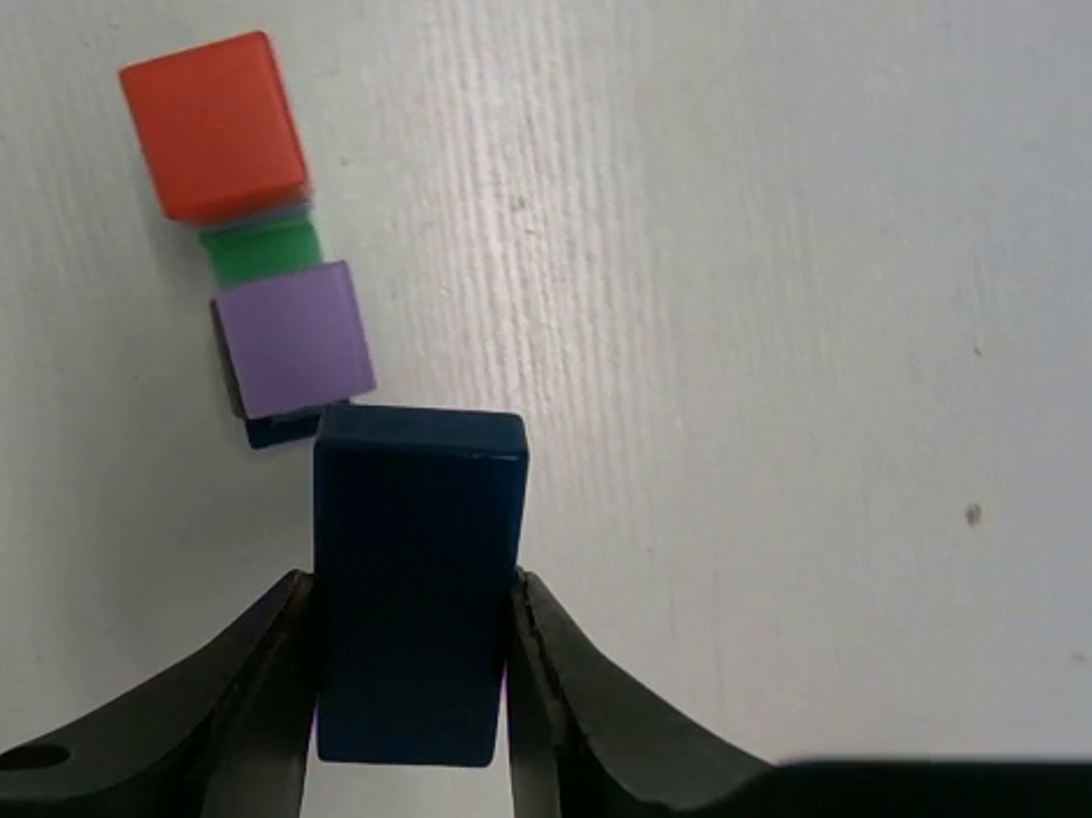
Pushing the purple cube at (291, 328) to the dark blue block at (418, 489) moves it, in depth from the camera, closer
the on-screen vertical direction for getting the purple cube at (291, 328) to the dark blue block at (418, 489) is down
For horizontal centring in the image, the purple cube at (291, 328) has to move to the right.
